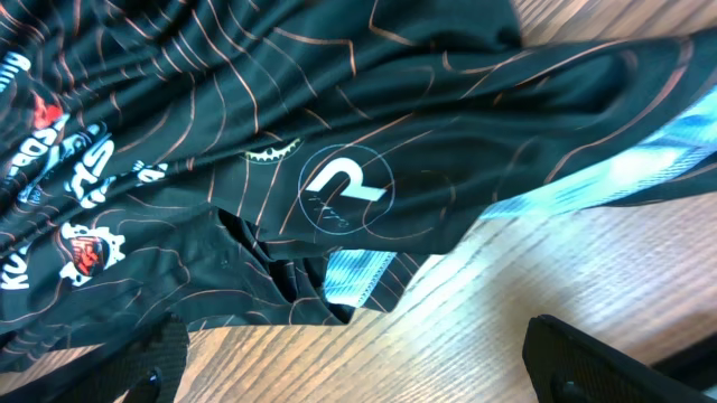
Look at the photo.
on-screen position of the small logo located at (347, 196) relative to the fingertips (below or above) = above
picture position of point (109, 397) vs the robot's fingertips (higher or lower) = lower
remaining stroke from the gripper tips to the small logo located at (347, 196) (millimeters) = 85
